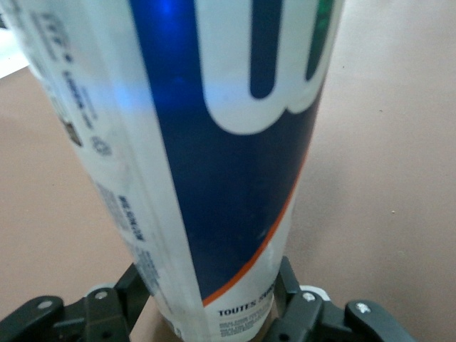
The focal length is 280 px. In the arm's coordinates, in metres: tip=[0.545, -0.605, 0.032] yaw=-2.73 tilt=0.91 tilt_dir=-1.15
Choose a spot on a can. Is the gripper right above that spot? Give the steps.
Can: pixel (213, 142)
Going straight down, the gripper lands at: (216, 300)
Offset right in the image ≈ 0.010 m
Offset up in the image ≈ -0.032 m (measured parallel to the ground, though from here the point appears above the landing spot)
Image right, in the arm's axes = (cos(yaw), sin(yaw)) = (cos(-2.73), sin(-2.73)) = (-0.916, -0.400)
Image up, in the arm's axes = (-sin(yaw), cos(yaw)) = (0.400, -0.916)
Move = offset right · image right + offset up · image up = 0.010 · (-0.916, -0.400) + (-0.032) · (0.400, -0.916) = (-0.022, 0.025) m
New position = tip + move = (0.545, -0.605) + (-0.022, 0.025) = (0.523, -0.580) m
Length of the move = √((-0.022)² + 0.025²) = 0.033 m
Lined up (within 0.02 m)? 0.033 ≥ 0.02, so no
